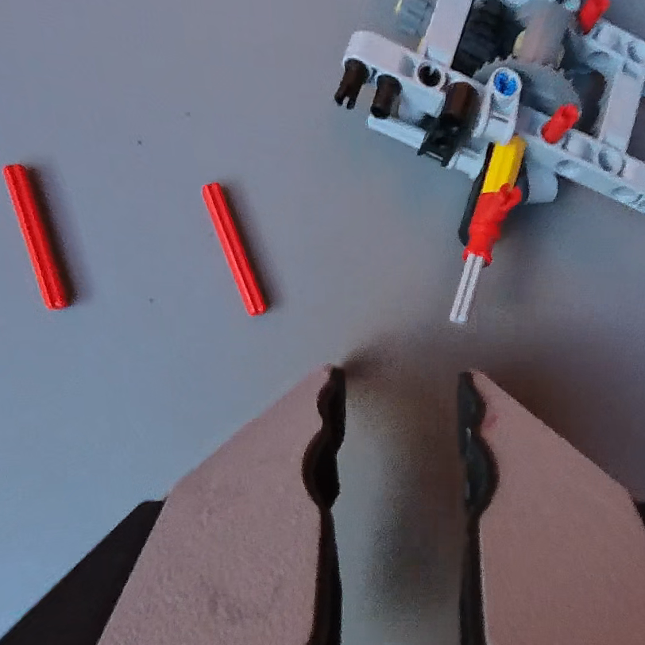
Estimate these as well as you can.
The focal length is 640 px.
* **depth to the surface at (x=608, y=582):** 7.2 cm
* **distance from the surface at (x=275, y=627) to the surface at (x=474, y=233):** 10.7 cm
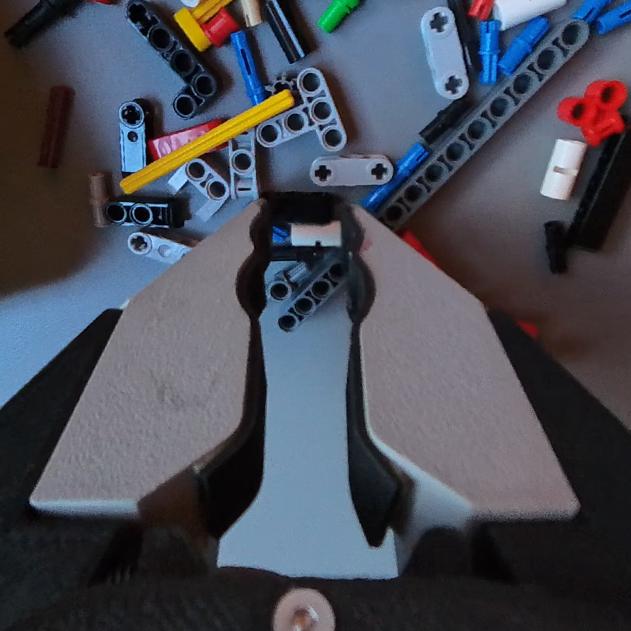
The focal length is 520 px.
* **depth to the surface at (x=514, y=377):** 8.3 cm
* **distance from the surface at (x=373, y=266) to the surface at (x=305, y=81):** 6.6 cm
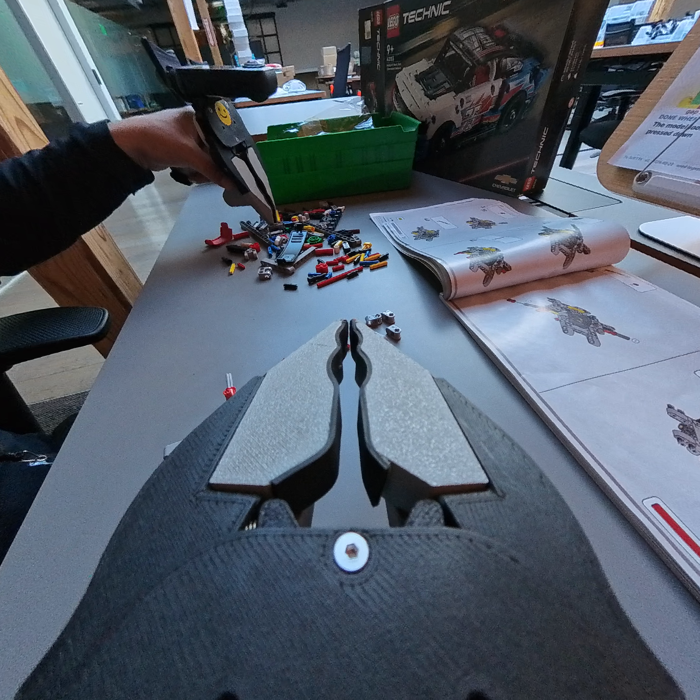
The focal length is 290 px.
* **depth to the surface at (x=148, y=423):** 22.0 cm
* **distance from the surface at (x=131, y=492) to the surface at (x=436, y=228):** 43.7 cm
